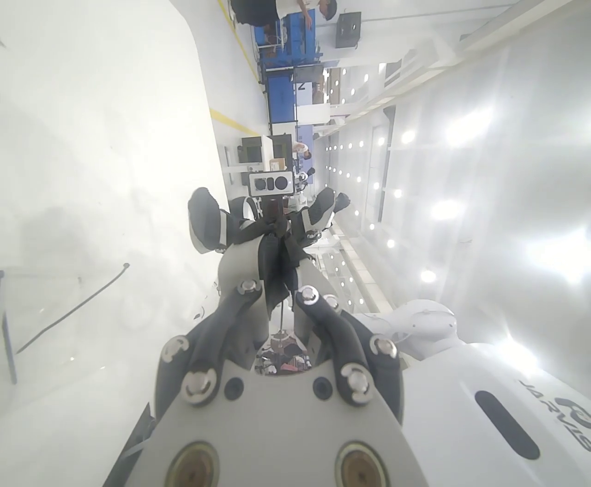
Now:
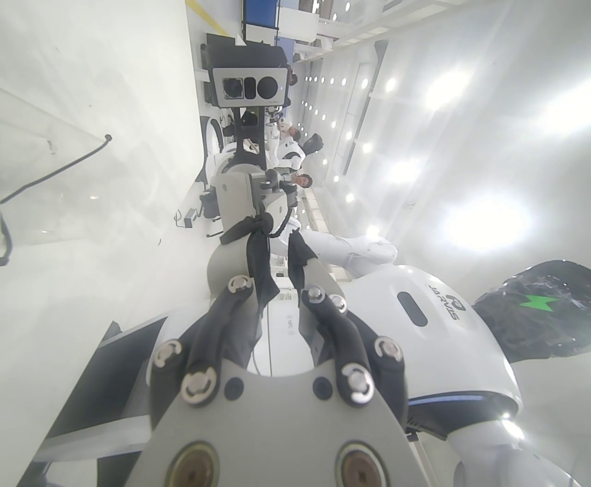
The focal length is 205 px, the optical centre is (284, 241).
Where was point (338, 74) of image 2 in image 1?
[355, 140]
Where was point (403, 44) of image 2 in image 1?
[410, 104]
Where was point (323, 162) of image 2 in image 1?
[355, 213]
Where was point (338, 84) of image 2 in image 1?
[356, 146]
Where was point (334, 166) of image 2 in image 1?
[368, 215]
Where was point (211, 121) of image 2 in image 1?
[247, 199]
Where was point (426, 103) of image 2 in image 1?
[449, 144]
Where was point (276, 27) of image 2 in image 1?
[295, 120]
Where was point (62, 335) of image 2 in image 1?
[61, 485]
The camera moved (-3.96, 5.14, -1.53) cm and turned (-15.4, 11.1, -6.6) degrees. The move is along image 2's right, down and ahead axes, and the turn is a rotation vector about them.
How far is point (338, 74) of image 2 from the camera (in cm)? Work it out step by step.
Same point in image 1: (355, 140)
Lens distortion: small
Corrected for the turn = (355, 140) rotated by (15.4, -11.1, 6.6) degrees = (337, 77)
Parallax in y = 77 − 74 = 3 px, too small to triangulate
Depth by eye ≈ 567.2 cm
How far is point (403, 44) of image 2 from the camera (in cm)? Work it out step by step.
Same point in image 1: (410, 104)
Lens distortion: small
Corrected for the turn = (410, 104) rotated by (15.4, -11.1, 6.6) degrees = (401, 46)
Parallax in x = 401 − 403 = -2 px, too small to triangulate
Depth by eye ≈ 425.4 cm
